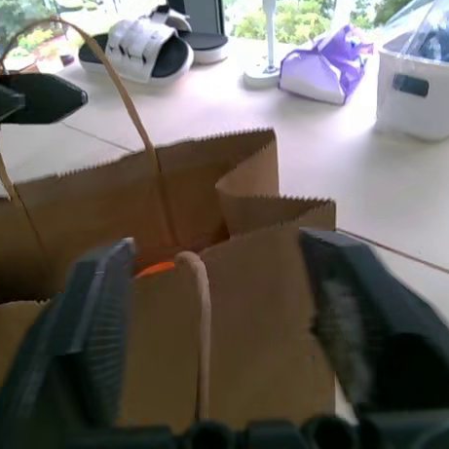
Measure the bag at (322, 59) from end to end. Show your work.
Physical size ≈ 9.6 cm
Endpoints: (293, 50), (363, 72)
Size in pixels = √((363 − 293)² + (72 − 50)²) = 73 px
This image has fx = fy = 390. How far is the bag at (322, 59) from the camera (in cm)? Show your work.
Depth = focal length × physical size ÷ size in pixels = 390 × 9.6 ÷ 73 = 51.3 cm
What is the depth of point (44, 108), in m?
0.197
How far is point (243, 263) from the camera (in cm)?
13.8
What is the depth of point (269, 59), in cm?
57.3
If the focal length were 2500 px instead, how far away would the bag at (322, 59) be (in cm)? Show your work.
Depth = focal length × physical size ÷ size in pixels = 2500 × 9.6 ÷ 73 = 328.8 cm
